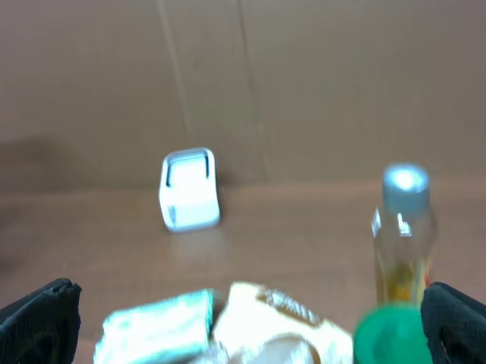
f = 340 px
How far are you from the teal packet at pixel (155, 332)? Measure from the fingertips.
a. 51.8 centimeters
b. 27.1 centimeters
b
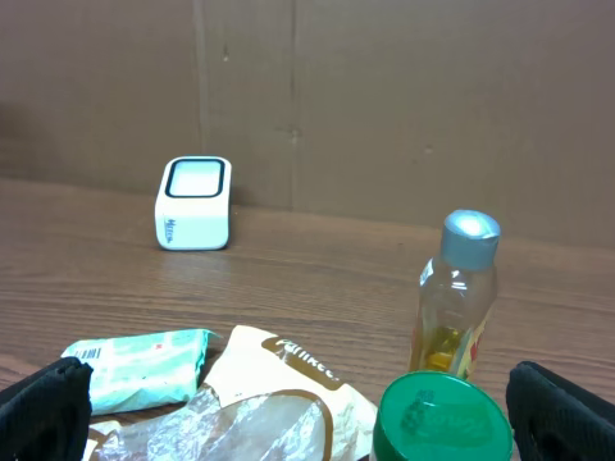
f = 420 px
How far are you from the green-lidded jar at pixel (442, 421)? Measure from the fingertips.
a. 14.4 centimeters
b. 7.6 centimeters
a
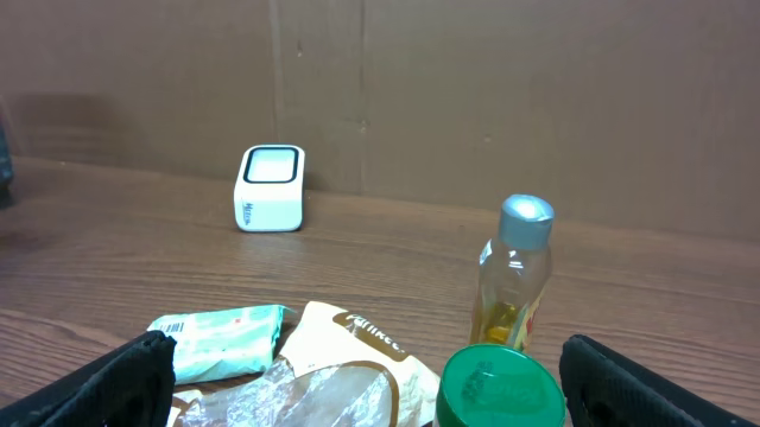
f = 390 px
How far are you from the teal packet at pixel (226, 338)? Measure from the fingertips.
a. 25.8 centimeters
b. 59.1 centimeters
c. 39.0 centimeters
a
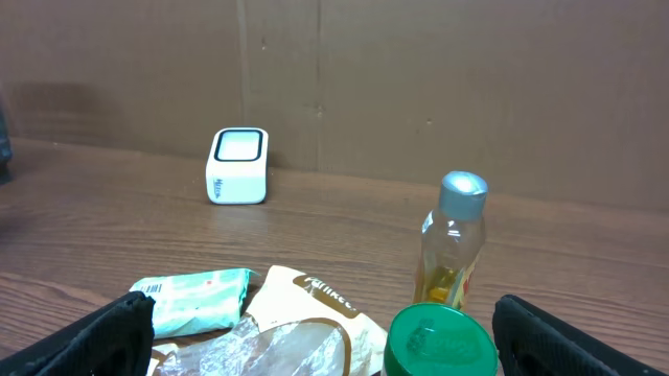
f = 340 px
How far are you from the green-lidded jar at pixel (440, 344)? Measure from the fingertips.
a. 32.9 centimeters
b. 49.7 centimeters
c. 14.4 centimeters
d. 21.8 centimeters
c
